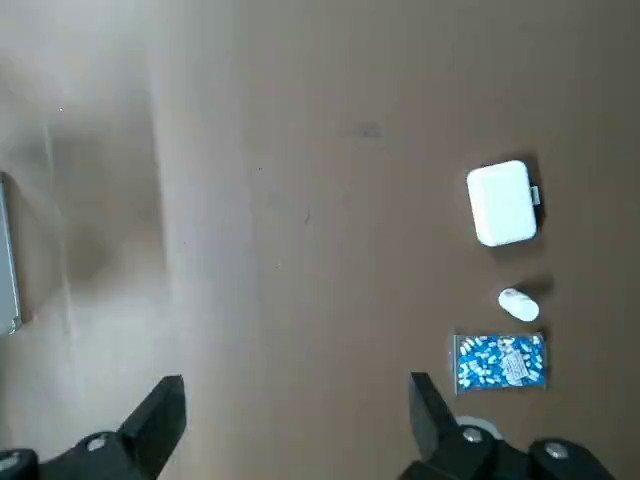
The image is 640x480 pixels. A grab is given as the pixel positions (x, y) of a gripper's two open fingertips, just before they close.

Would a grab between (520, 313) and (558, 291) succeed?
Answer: No

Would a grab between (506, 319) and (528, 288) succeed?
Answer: Yes

